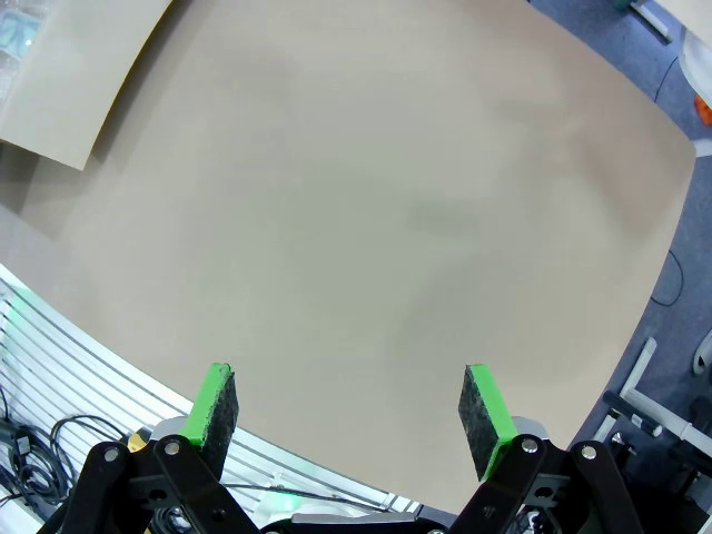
The surface at [553, 326] lies at roughly 42.3 centimeters from the camera.
distance from the surface at [500, 62] to the surface at [628, 294] is roughly 31.9 centimeters
The estimated depth of the surface at [453, 58] from the camera is 38.2 centimeters.
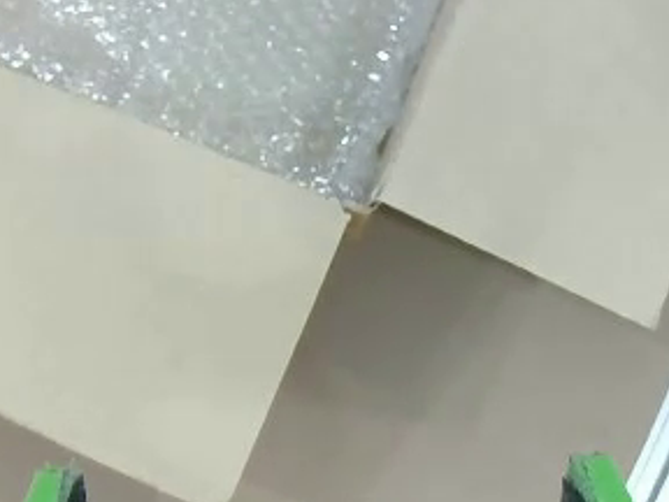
The surface at [73, 133] lies at roughly 29.2 centimeters from the camera.
distance from the surface at [226, 433] to the surface at [414, 196] is roughly 11.1 centimeters
The estimated depth of the surface at [414, 196] from the camera is 28.1 centimeters.
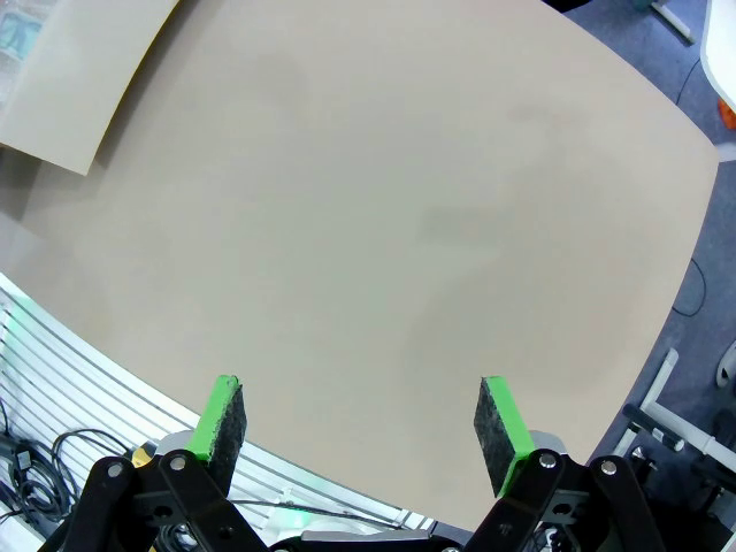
The surface at [659, 309] lies at roughly 42.7 centimeters from the camera.
distance from the surface at [651, 462] to the surface at [298, 531] is roughly 147.5 centimeters
The estimated depth of the surface at [137, 359] from the camera is 40.6 centimeters.
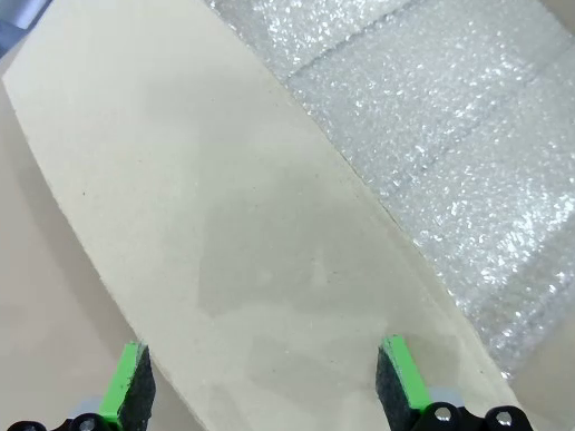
The surface at [559, 371] lies at roughly 19.6 centimeters from the camera.
distance from the surface at [252, 420] to the surface at [528, 8] is roughly 34.3 centimeters
The estimated depth of the surface at [265, 235] from the camera is 15.6 centimeters.
